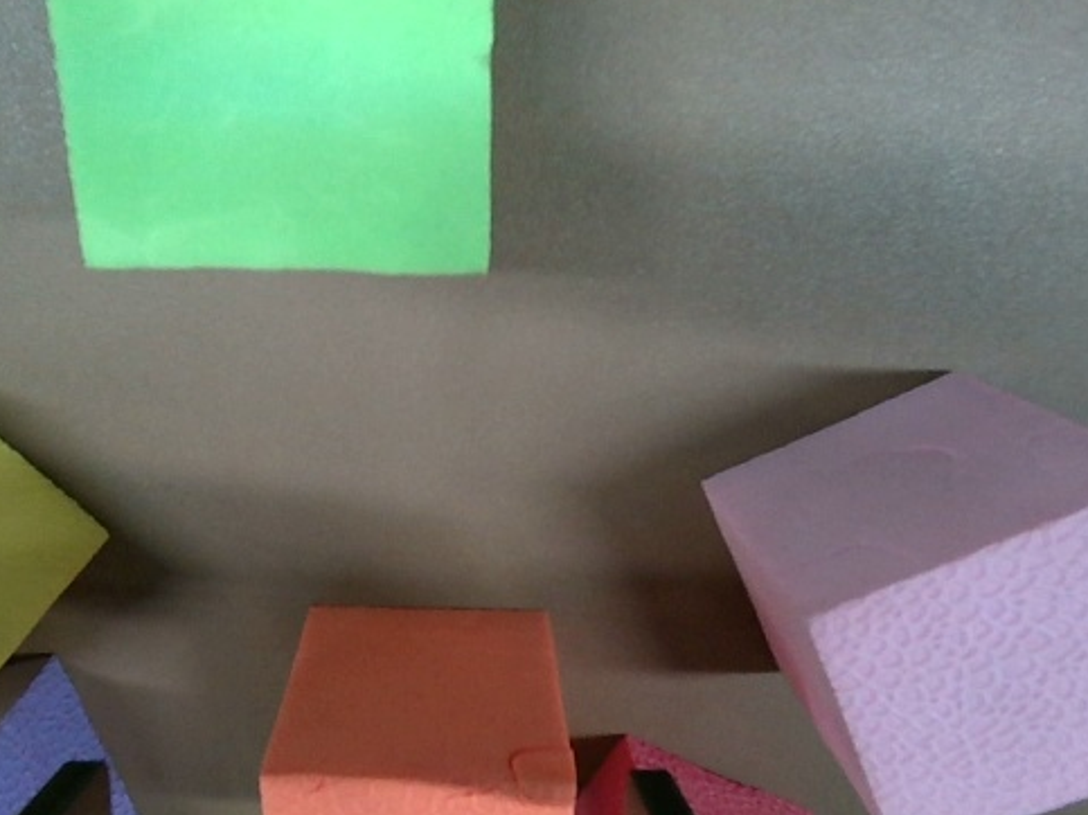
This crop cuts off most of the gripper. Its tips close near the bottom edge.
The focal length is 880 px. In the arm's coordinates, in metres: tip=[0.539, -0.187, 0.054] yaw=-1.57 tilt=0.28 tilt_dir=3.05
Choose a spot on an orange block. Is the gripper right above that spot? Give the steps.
Orange block: pixel (417, 798)
Going straight down, the gripper lands at: (369, 812)
Error right in the picture ~ 0.010 m
Error up in the picture ~ 0.004 m
Picture right, in the arm's axes = (cos(yaw), sin(yaw)) = (cos(-1.57), sin(-1.57)) = (0.001, -1.000)
Picture up, in the arm's axes = (-sin(yaw), cos(yaw)) = (1.000, 0.001)
Move = error right * picture right + error up * picture up = 0.010 * (0.001, -1.000) + 0.004 * (1.000, 0.001) = (0.004, -0.010) m
Goal = tip + move = (0.539, -0.187) + (0.004, -0.010) = (0.543, -0.197) m
Distance to move = sqrt(0.004**2 + (-0.010)**2) = 0.011 m
Lined up (within 0.02 m)? 0.011 < 0.02, so yes
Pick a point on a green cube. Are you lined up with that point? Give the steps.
Green cube: pixel (282, 91)
Going straight down, the gripper lands at: (369, 812)
Error right in the picture ~ -0.006 m
Error up in the picture ~ 0.125 m
Picture right, in the arm's axes = (cos(yaw), sin(yaw)) = (cos(-1.57), sin(-1.57)) = (0.001, -1.000)
Picture up, in the arm's axes = (-sin(yaw), cos(yaw)) = (1.000, 0.001)
Move = error right * picture right + error up * picture up = -0.006 * (0.001, -1.000) + 0.125 * (1.000, 0.001) = (0.125, 0.006) m
Goal = tip + move = (0.539, -0.187) + (0.125, 0.006) = (0.664, -0.181) m
Distance to move = sqrt(0.125**2 + 0.006**2) = 0.125 m
Lined up (within 0.02 m)? 0.125 >= 0.02, so no
